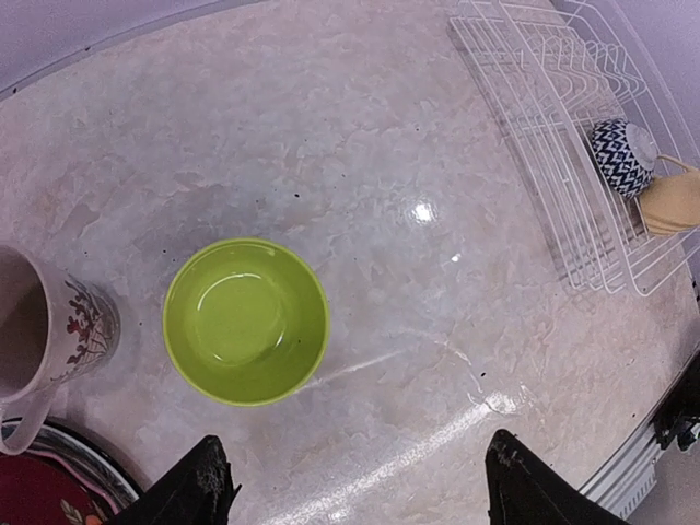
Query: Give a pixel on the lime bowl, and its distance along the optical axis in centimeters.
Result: (246, 321), 28.4 cm
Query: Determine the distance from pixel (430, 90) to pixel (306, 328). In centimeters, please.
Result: 30.3 cm
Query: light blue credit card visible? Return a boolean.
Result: false
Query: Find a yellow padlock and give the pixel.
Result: not in this picture
